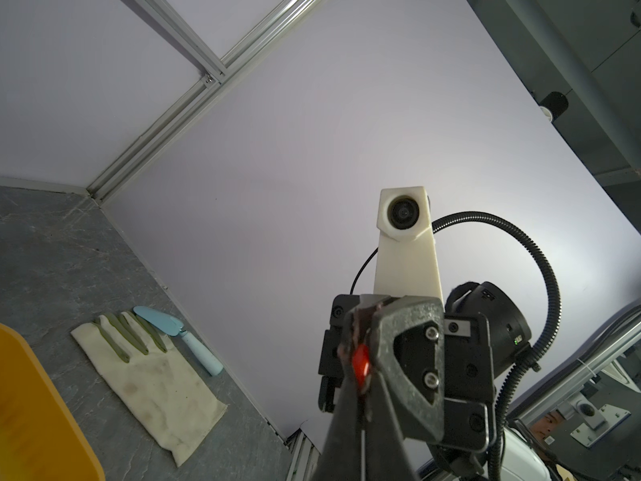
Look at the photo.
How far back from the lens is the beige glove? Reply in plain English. The range from the camera to the beige glove is 441 mm.
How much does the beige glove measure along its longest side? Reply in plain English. The longest visible dimension of the beige glove is 253 mm.
